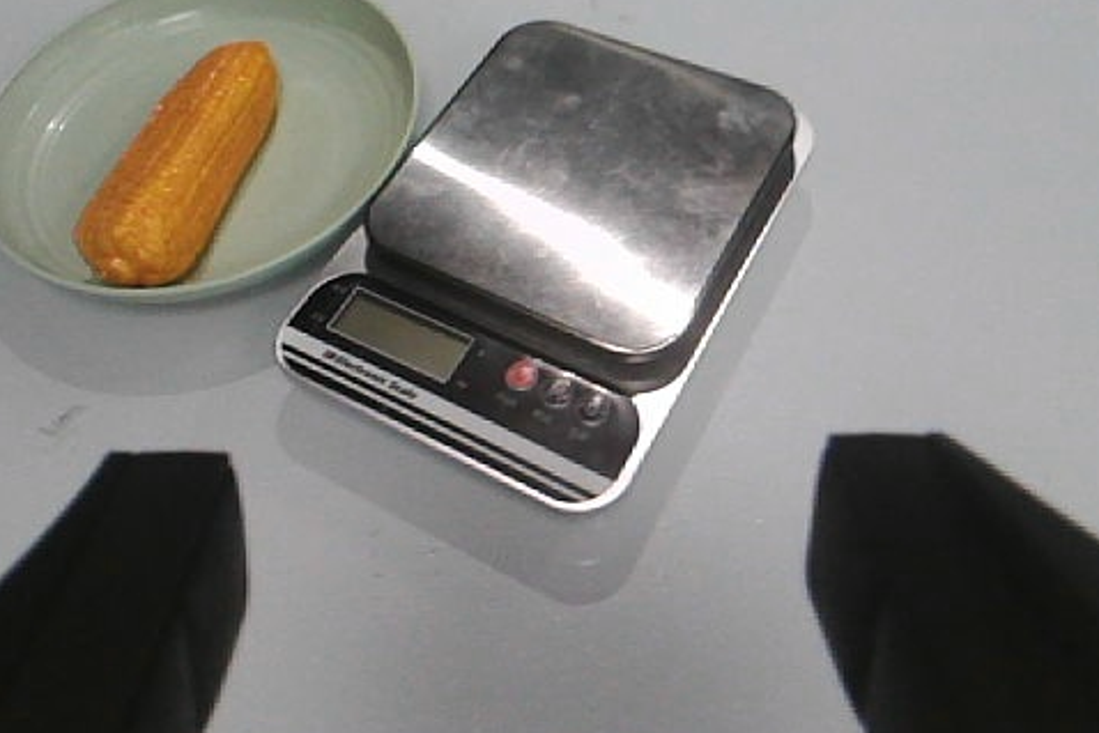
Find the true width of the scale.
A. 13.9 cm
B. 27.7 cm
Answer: A
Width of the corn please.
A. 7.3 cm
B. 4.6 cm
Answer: B
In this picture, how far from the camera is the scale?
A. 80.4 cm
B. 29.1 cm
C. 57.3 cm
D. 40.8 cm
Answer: D
